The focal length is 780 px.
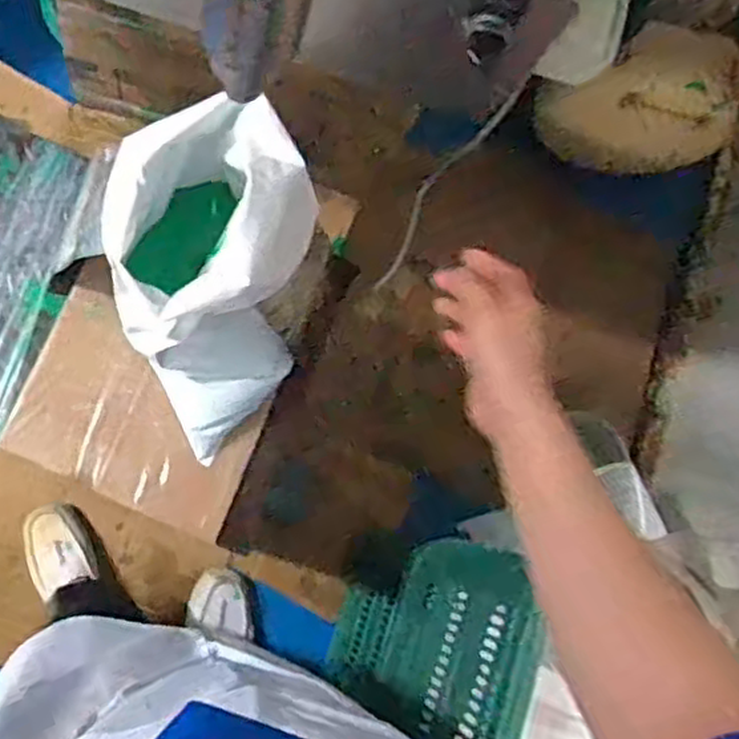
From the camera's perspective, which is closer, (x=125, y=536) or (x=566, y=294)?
(x=125, y=536)

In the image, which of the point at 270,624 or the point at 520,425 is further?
the point at 270,624

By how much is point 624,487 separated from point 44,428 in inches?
30.85

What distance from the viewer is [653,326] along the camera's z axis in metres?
1.575

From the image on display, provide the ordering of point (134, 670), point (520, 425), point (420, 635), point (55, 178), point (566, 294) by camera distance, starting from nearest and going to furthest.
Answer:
1. point (520, 425)
2. point (134, 670)
3. point (55, 178)
4. point (420, 635)
5. point (566, 294)

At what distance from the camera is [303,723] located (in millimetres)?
507

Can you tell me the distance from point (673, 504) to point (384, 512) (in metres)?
0.407

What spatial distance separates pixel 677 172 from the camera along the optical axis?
1.487m

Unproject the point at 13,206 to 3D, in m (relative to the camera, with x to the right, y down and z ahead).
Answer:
(-0.362, -0.167, 0.720)

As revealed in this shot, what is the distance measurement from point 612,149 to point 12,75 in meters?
0.991

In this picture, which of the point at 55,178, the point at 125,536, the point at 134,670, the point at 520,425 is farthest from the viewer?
the point at 125,536

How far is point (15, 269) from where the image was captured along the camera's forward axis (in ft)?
2.333

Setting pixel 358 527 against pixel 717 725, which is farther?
pixel 358 527

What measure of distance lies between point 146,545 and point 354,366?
1.488 feet

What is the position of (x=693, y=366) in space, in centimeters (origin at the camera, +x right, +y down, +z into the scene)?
(53.8, -1.9, 157.5)

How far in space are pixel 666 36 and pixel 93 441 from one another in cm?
98.1

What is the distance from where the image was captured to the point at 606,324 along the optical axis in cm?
168.1

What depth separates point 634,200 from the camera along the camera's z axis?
148.6 cm

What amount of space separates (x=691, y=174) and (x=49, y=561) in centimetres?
122.1

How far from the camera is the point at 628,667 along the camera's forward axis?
0.478 metres

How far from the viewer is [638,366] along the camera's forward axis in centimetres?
156.6

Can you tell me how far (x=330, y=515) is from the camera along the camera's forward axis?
1.403m

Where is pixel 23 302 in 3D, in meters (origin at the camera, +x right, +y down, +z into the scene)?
(-0.344, -0.067, 0.711)
